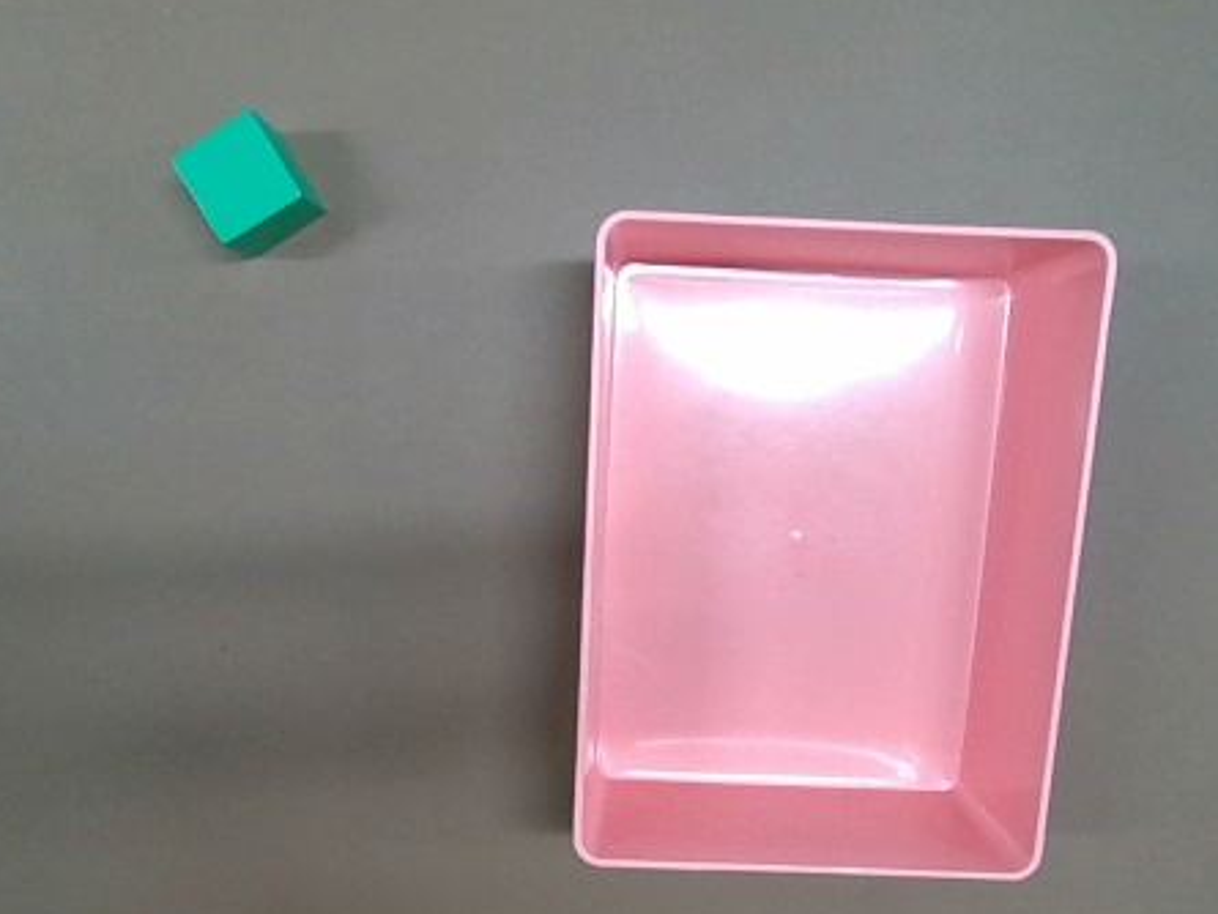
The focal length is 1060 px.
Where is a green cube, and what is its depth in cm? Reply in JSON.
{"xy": [244, 181], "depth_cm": 52.4}
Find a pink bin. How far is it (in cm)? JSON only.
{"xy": [1066, 540], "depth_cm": 52.3}
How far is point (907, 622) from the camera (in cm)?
61.9
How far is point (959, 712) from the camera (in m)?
0.63
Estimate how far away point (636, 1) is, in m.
0.55
